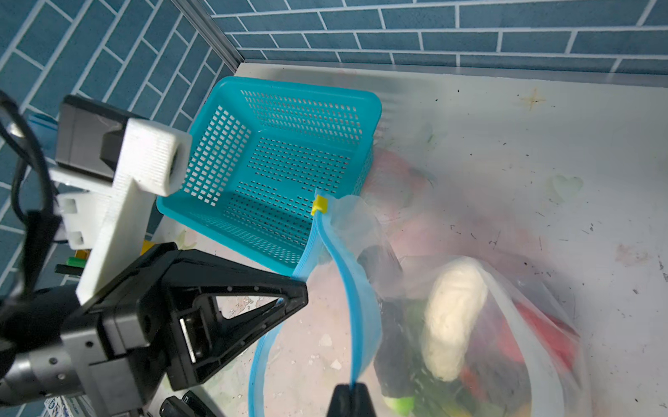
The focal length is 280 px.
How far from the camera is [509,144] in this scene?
41.3 centimetres

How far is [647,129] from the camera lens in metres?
0.35

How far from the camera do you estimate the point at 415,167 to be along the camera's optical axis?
18.11 inches

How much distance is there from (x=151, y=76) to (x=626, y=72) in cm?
84.5

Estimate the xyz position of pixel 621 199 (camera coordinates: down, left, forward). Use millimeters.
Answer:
(-10, -353, 334)

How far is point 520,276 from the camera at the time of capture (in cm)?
34.6

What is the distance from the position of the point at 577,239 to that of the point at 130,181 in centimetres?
44.7

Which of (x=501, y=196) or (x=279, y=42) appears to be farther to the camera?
(x=279, y=42)

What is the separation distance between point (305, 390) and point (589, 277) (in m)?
0.40

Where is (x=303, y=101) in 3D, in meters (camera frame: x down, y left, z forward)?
(-0.162, 0.048, 0.489)

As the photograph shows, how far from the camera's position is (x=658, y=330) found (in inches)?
10.85

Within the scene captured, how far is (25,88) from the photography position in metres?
0.51

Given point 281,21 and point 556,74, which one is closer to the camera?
point 556,74

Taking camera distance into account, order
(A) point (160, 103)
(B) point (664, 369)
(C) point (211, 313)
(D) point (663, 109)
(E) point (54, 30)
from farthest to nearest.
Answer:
(A) point (160, 103) → (E) point (54, 30) → (D) point (663, 109) → (B) point (664, 369) → (C) point (211, 313)

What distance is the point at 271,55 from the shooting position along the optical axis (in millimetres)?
741

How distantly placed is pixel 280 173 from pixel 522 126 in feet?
1.35

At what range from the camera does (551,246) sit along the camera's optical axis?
1.132ft

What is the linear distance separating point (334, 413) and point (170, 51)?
0.79 meters

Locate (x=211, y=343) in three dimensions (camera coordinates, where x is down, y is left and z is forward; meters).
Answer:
(0.075, 0.071, 0.164)

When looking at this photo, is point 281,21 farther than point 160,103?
No

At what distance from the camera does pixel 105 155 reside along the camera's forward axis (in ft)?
0.48

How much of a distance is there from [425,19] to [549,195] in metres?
0.32

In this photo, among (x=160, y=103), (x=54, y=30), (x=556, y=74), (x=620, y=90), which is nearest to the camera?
(x=620, y=90)
